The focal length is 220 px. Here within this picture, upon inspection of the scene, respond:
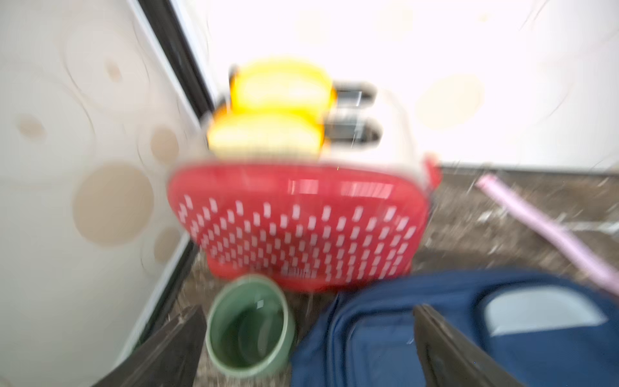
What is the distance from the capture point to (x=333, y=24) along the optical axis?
31.5 cm

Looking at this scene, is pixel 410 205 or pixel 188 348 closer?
pixel 188 348

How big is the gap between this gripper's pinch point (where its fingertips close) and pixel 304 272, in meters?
0.155

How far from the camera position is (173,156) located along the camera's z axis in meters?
0.385

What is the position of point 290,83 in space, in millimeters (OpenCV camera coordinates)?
(-15, -91, 192)

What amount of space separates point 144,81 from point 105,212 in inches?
7.46

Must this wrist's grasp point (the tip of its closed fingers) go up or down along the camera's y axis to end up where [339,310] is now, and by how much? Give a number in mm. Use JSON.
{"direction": "down", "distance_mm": 68}

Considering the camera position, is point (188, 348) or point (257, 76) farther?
point (257, 76)

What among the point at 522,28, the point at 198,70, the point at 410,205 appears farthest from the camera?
the point at 198,70

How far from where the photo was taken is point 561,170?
1.287ft

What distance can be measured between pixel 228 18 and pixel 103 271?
1.236ft

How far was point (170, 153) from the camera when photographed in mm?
380

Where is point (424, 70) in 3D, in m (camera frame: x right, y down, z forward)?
(0.182, -0.176, 0.335)

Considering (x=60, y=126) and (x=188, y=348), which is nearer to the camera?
(x=188, y=348)

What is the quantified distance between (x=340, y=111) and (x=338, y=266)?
0.147m

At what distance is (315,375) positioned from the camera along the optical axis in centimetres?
23.6

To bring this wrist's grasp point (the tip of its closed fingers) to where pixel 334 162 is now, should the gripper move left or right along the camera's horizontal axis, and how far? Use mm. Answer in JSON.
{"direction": "right", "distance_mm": 21}

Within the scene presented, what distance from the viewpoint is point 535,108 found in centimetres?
34.2

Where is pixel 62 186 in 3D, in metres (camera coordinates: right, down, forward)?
(-0.270, -0.006, 0.238)

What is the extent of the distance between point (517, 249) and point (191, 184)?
424 millimetres

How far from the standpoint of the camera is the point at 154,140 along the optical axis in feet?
1.145

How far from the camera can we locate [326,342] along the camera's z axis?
0.774ft

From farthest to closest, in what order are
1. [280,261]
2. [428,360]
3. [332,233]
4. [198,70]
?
[198,70]
[280,261]
[332,233]
[428,360]

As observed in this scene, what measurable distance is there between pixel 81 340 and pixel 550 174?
29.35 inches

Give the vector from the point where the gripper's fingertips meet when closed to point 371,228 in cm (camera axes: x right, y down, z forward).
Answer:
(5.6, -2.1, 9.3)

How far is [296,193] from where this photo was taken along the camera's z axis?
166mm

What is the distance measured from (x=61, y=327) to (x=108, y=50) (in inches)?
12.41
